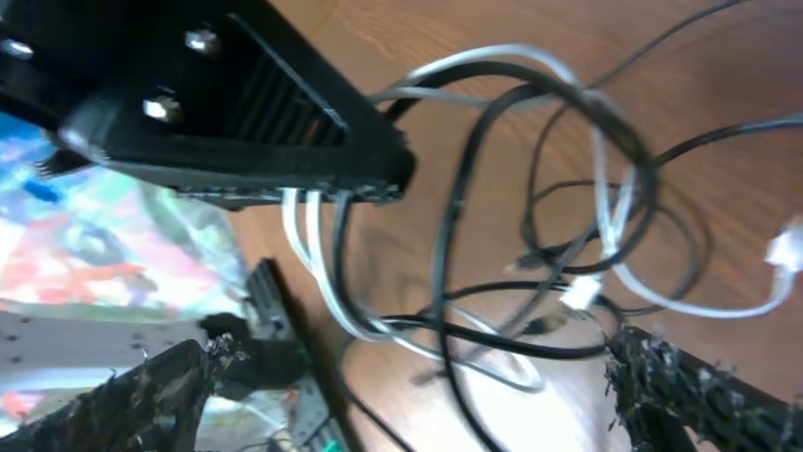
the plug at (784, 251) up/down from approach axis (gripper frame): down by 7.1 cm
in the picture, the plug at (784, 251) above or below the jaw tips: above
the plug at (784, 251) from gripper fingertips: 35.1 cm
